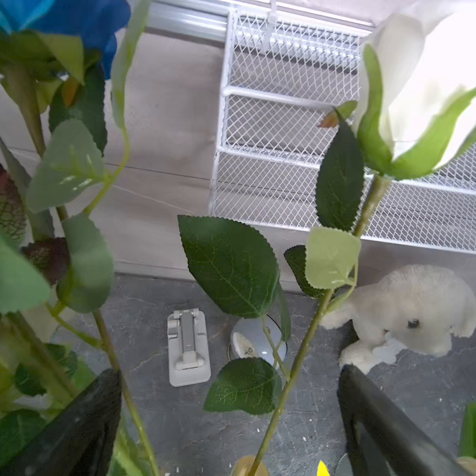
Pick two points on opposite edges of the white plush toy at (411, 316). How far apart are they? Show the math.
True size ≈ 21.1 cm
Edges: (346, 347), (471, 288)
Size in the image = √((471 − 346)² + (347 − 288)²) = 138 px
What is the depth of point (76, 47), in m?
0.086
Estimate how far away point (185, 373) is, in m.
0.426
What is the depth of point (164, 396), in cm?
41.6
